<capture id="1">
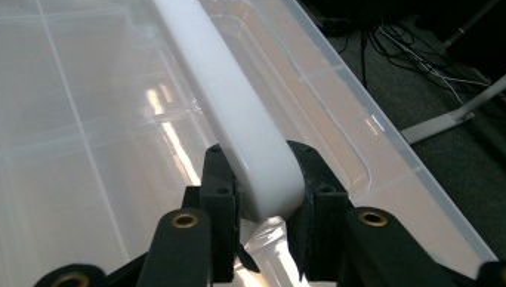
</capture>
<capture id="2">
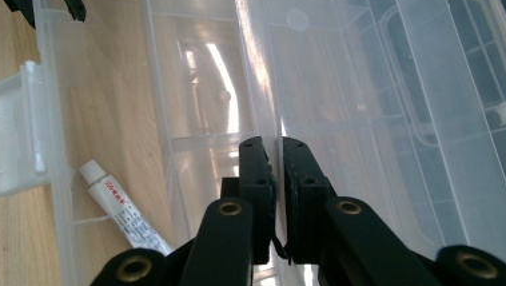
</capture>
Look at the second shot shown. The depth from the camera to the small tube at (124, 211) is 9 inches.
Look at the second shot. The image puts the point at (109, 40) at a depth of 11 inches.
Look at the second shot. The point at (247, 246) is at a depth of 2 inches.
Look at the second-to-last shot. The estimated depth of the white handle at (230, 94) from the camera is 4 inches.
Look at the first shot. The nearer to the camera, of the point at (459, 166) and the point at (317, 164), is the point at (317, 164).
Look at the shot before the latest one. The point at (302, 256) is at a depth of 3 inches.
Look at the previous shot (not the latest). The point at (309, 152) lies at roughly 4 inches from the camera.
